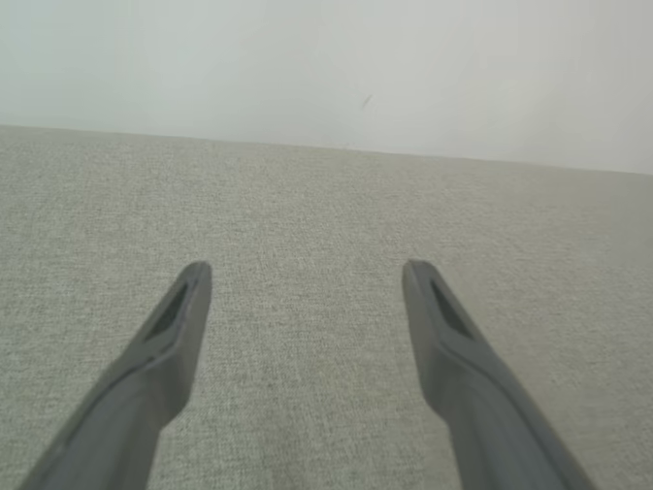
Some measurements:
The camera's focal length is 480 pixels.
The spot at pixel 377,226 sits 28.4 cm from the camera.
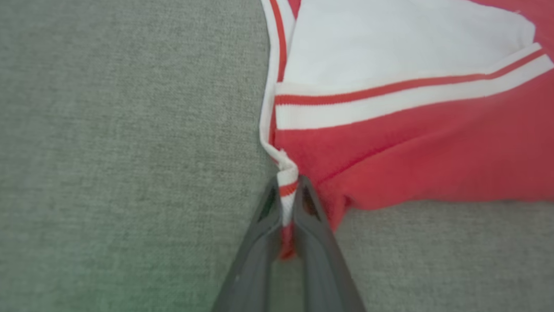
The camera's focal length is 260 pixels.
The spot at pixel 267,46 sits 12.2 cm from the camera.
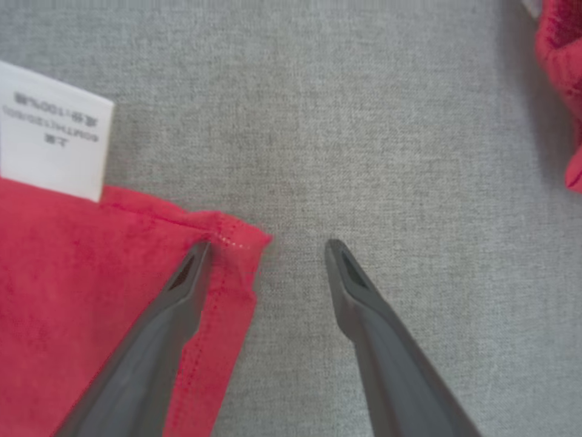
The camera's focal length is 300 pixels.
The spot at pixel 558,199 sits 12.6 cm from the camera.
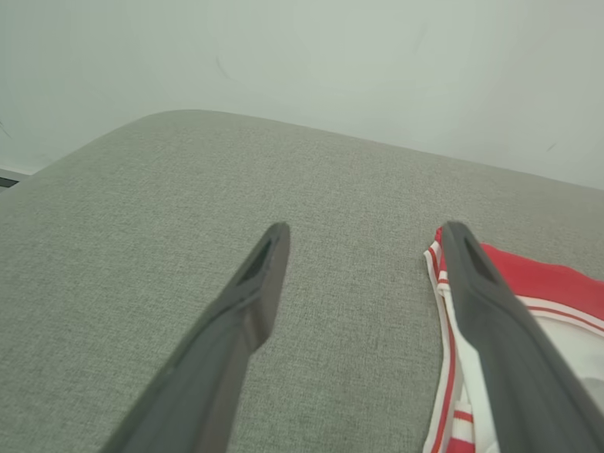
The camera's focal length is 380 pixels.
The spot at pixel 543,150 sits 58.6 cm from the camera.
